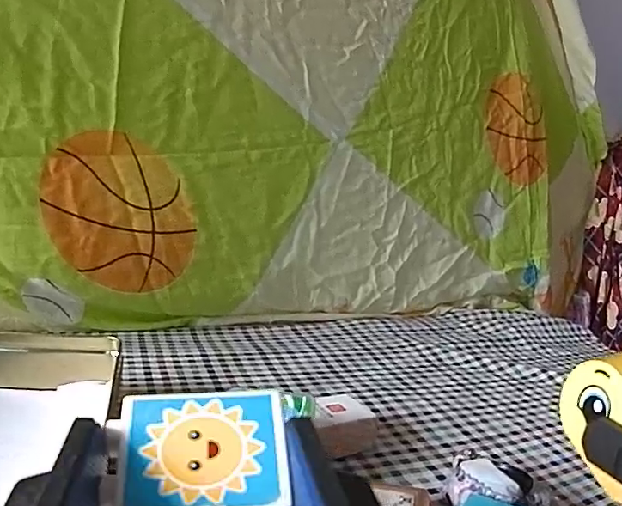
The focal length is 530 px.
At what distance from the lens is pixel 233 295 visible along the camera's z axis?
1.794 feet

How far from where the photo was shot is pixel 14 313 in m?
0.46

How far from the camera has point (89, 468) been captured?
90 millimetres

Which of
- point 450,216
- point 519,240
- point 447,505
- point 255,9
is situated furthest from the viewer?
point 519,240

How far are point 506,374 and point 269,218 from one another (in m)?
0.29

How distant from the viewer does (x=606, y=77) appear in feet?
2.68

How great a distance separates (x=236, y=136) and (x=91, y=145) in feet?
0.47

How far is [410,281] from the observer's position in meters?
0.65

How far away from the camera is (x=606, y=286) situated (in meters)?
0.80

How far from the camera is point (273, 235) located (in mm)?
554

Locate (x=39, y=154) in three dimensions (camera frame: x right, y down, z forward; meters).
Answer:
(-0.243, -0.096, 0.429)

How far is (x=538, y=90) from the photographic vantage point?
72.0 cm

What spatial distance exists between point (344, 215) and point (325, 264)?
59mm

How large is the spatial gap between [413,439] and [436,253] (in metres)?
0.35

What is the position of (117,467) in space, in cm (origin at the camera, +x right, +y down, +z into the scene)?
(-4.0, 4.6, 10.0)

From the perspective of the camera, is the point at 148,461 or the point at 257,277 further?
the point at 257,277

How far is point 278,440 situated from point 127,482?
3.4 cm

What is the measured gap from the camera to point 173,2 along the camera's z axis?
0.47 meters

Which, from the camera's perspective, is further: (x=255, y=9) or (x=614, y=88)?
(x=614, y=88)

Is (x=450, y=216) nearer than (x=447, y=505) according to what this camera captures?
No

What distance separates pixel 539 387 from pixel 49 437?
0.43 meters

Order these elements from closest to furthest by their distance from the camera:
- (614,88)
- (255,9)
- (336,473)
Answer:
(336,473)
(255,9)
(614,88)

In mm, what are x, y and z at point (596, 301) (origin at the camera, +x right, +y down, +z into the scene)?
(496, 70, 803)
